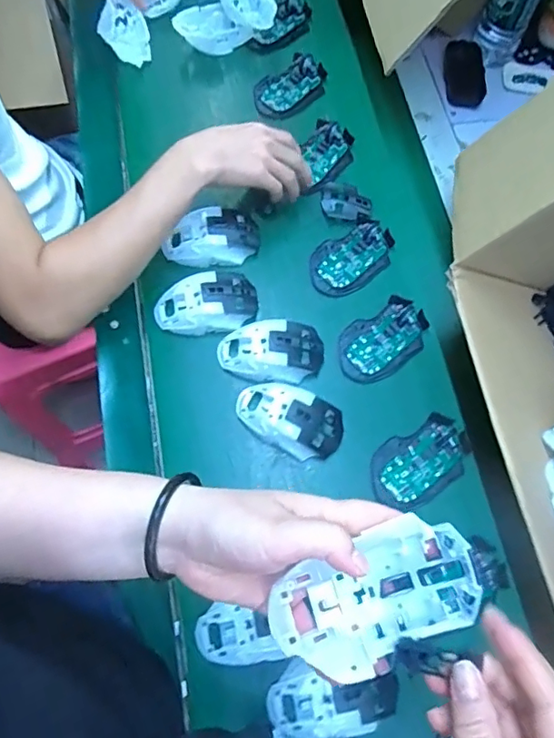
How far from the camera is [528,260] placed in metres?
0.52

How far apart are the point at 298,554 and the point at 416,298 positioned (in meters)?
0.42

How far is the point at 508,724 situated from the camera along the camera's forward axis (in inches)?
9.74

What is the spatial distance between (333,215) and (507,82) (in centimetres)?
36.4

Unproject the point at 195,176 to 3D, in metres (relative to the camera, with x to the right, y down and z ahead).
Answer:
(-0.084, -0.203, 0.562)

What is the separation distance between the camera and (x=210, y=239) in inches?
24.69

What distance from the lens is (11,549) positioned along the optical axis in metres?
0.30

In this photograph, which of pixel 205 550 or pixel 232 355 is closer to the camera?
pixel 205 550

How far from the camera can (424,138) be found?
0.73 m

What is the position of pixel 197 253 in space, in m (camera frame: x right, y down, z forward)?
(-0.094, -0.137, 0.636)

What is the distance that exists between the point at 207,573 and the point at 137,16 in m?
0.81

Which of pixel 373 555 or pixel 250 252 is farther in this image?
pixel 250 252

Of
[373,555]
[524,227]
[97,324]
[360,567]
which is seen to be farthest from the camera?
[97,324]

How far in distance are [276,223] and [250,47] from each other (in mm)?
321

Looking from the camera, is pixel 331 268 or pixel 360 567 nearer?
pixel 360 567

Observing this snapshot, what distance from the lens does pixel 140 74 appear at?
762 mm

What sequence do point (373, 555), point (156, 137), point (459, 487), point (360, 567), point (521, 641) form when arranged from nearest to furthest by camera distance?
point (521, 641)
point (360, 567)
point (373, 555)
point (459, 487)
point (156, 137)

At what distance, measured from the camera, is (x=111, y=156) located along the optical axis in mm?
740

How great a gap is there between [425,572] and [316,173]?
0.55 meters

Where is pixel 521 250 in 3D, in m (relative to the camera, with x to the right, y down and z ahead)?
(0.240, -0.116, 0.505)

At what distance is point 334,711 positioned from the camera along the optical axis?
45.7 cm

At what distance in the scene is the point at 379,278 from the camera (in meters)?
0.65

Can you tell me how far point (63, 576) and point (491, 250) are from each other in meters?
0.44
